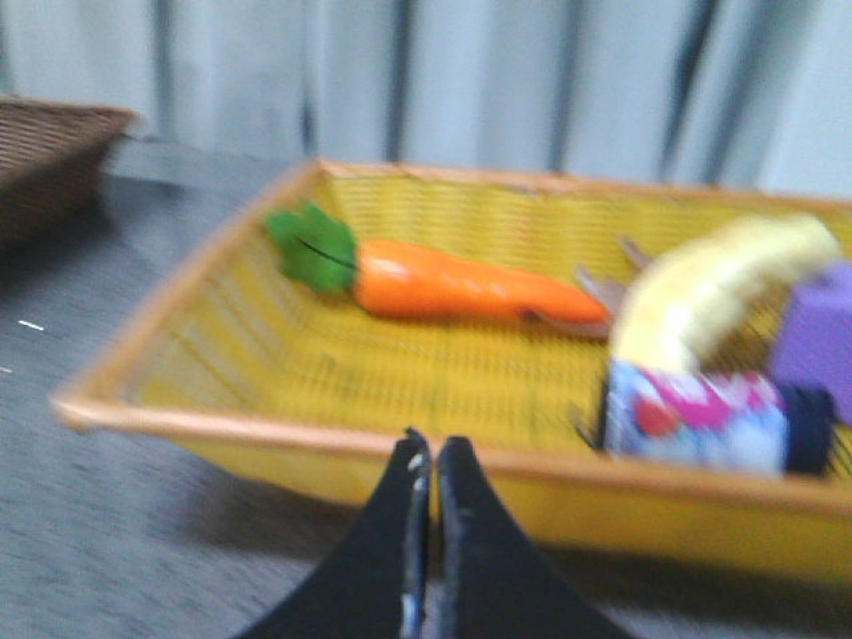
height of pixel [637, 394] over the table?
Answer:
1.9 inches
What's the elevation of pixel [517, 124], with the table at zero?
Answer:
2.1 inches
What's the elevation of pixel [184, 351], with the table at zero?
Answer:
1.9 inches
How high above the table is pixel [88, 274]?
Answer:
0.0 inches
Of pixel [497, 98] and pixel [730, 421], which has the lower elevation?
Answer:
Pixel [730, 421]
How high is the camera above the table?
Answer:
7.5 inches
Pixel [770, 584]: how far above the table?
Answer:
0.0 inches
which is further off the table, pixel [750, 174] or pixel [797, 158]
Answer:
Pixel [797, 158]
